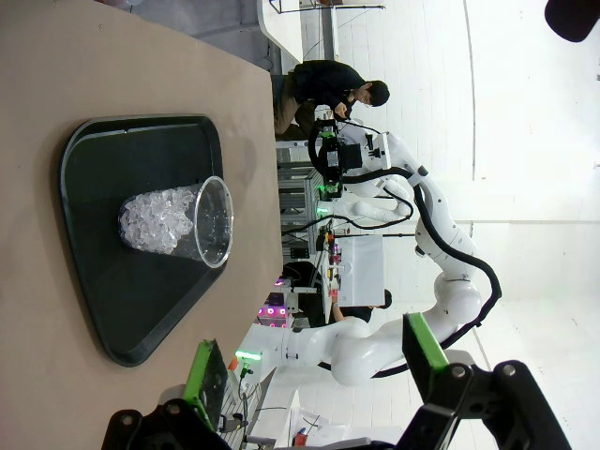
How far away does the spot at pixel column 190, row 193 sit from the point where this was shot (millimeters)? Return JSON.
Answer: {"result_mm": 304}
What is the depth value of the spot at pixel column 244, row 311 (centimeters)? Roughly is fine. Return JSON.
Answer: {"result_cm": 72}
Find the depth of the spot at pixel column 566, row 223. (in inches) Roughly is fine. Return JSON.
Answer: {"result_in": 143}
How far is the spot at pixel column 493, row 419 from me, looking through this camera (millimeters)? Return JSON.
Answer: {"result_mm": 98}
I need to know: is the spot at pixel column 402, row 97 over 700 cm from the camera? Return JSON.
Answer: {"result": false}
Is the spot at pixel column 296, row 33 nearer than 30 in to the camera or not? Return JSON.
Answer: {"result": false}
